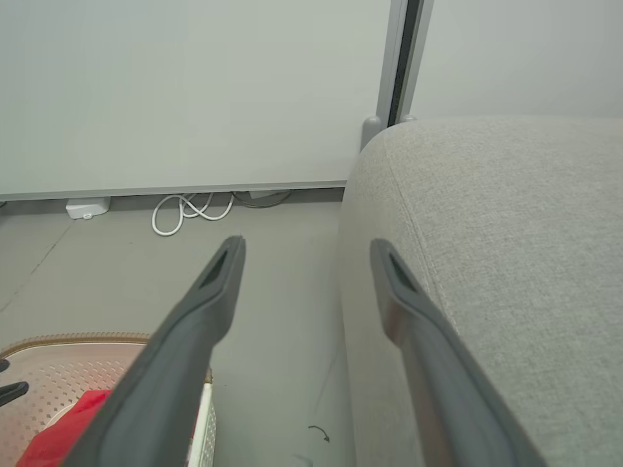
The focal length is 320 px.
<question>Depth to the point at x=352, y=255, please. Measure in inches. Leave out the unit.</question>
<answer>14.5</answer>
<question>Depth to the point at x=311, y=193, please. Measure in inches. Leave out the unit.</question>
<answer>34.3</answer>
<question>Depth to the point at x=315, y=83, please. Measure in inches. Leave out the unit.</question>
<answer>24.3</answer>
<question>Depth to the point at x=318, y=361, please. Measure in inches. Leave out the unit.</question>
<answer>20.4</answer>
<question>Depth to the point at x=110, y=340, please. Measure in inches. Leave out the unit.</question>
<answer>15.0</answer>
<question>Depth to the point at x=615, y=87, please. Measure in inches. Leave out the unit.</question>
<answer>24.9</answer>
